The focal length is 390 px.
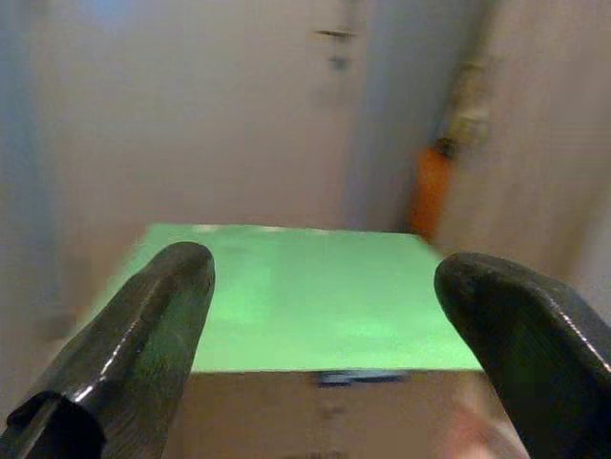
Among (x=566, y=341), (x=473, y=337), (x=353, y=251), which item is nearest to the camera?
(x=566, y=341)

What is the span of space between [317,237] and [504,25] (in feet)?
2.312

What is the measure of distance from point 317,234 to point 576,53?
0.669 m

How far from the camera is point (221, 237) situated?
76.3 cm

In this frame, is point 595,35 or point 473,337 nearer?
point 473,337

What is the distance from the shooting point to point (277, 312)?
20.99 inches

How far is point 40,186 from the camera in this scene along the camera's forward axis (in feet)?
3.045

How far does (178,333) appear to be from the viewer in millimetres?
77

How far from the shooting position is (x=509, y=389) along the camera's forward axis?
0.076 m

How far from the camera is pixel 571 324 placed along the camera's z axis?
6.4cm

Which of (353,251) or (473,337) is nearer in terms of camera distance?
(473,337)

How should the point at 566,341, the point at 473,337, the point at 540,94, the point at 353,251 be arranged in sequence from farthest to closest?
the point at 540,94 > the point at 353,251 > the point at 473,337 > the point at 566,341

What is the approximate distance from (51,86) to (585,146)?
3.881ft

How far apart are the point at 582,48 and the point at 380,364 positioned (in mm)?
803

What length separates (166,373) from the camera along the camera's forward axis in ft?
0.239

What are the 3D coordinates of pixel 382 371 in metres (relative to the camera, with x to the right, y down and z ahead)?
(0.083, 0.160, 0.437)

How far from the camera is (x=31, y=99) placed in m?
0.865

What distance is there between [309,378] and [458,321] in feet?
1.220

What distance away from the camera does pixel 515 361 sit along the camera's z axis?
7.4cm

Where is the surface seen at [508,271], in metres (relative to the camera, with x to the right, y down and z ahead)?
(0.042, 0.009, 0.081)

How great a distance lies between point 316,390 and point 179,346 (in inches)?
15.73

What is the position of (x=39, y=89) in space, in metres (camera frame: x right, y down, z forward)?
(-0.609, -0.318, 0.864)

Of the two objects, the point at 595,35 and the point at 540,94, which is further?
the point at 540,94
